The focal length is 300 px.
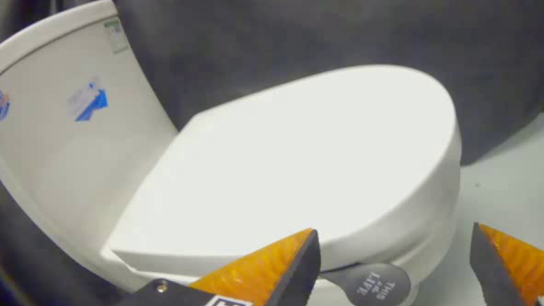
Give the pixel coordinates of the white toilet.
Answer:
(77,146)

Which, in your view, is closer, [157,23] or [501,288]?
[501,288]

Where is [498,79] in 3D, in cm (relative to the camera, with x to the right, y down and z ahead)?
(50.4, -19.1, 52.5)

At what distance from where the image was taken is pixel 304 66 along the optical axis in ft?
2.128

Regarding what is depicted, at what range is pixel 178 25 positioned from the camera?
680 millimetres

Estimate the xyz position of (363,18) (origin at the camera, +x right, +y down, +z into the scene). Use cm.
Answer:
(16.7, -31.3, 53.9)

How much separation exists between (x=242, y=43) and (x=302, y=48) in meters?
0.145

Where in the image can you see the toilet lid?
(307,155)

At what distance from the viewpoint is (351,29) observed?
22.13 inches

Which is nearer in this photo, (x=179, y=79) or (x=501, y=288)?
(x=501, y=288)

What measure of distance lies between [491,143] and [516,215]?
269 millimetres

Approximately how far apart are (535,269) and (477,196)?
0.642 meters

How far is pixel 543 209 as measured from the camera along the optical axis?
458 millimetres

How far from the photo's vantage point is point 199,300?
0.088m

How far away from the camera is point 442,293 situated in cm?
44.4

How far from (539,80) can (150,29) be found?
3.403ft

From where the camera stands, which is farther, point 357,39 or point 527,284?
point 357,39

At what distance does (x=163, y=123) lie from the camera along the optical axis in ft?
1.772

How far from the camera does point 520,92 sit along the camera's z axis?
539mm
